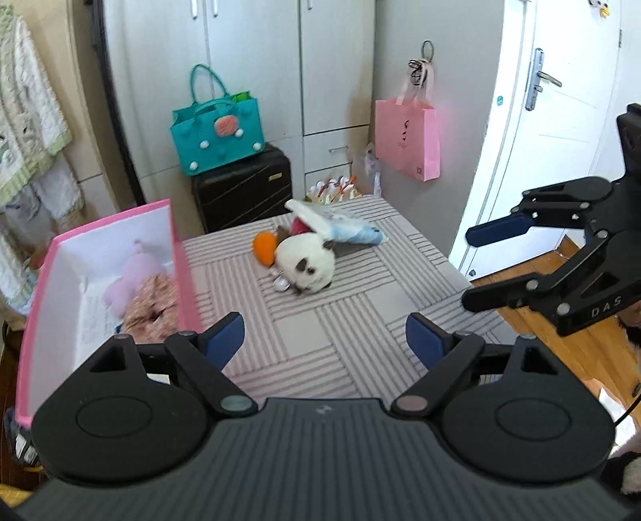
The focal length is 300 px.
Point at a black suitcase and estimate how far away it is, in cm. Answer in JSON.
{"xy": [252, 188], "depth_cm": 100.2}
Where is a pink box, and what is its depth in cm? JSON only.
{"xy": [70, 322], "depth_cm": 30.1}
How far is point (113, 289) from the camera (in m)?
0.328
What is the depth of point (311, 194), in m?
1.398
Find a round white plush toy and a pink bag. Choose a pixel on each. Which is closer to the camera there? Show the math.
Round white plush toy: pixel (305, 259), depth ≈ 35.5 cm
Pink bag: pixel (408, 145), depth ≈ 101.0 cm
Depths: 35.5 < 101.0
Answer: round white plush toy
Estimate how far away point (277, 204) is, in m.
1.095
